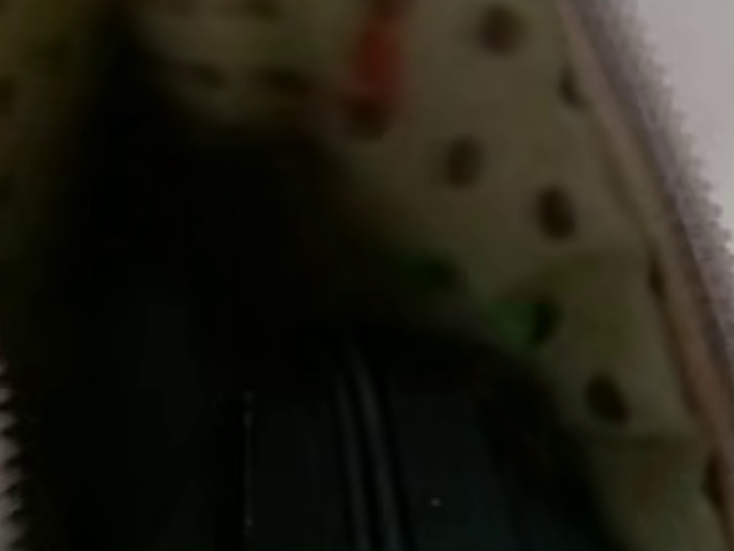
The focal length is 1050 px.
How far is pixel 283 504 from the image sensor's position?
0.066 m

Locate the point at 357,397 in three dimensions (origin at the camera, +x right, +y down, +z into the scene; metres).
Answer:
(-0.001, 0.008, 0.073)

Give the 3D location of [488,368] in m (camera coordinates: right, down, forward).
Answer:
(0.009, 0.007, 0.081)

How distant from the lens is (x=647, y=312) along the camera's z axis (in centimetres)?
7.3

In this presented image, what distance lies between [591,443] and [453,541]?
0.015 metres

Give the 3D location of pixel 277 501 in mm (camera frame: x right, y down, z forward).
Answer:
(-6, 14, 66)

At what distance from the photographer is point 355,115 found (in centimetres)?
9.0

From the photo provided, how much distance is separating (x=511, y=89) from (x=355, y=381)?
24mm

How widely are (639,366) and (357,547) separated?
24 mm

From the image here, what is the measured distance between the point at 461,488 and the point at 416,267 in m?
0.024

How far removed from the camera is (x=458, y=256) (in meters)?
0.084

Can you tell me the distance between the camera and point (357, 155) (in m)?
0.091

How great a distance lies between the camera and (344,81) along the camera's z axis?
9.0cm

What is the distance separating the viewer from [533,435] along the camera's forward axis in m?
0.074

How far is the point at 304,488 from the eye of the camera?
0.067 metres

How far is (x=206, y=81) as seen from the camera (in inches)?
4.06
